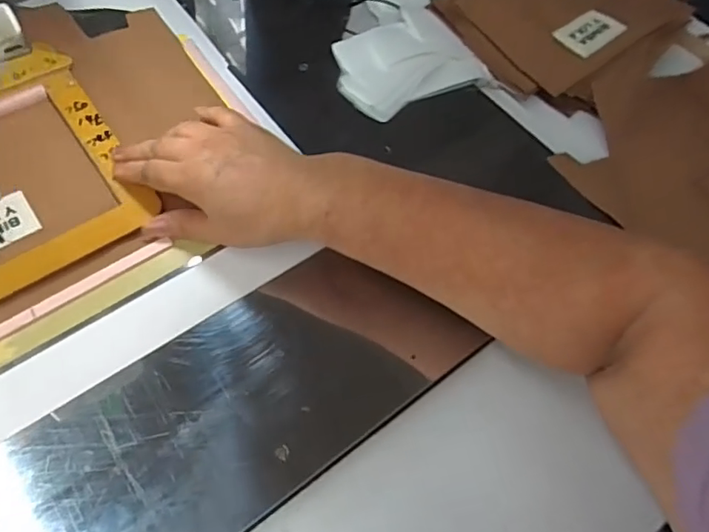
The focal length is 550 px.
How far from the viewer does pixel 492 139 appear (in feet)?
1.706

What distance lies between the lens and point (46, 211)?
1.299ft

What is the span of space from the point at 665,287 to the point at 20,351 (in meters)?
0.382

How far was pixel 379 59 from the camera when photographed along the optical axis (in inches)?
19.54

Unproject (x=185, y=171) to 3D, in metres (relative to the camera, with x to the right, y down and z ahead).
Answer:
(-0.114, -0.064, 0.366)

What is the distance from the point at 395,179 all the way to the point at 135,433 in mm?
224

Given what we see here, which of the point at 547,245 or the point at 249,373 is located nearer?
the point at 547,245

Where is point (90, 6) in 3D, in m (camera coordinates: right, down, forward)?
(-0.254, -0.249, 0.507)

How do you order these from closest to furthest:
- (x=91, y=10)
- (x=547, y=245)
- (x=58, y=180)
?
(x=547, y=245) < (x=58, y=180) < (x=91, y=10)

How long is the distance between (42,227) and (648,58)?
542 millimetres

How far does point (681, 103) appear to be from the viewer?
539mm

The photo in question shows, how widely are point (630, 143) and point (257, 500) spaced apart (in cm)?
42.5

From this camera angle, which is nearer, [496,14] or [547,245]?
[547,245]

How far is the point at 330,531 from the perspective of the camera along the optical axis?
34.5 centimetres

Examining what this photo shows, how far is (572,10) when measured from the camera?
549mm

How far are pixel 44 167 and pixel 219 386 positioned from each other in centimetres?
22.2

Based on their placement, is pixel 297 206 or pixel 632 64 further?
pixel 632 64

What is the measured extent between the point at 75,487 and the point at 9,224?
0.636 ft

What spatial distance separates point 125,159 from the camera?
1.328 feet

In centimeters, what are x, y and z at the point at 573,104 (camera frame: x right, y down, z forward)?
(20.7, -15.3, 52.5)

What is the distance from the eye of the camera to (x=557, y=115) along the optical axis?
1.737 feet

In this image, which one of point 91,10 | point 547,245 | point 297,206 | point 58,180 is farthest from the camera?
point 91,10

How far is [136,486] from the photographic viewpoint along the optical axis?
1.064 ft
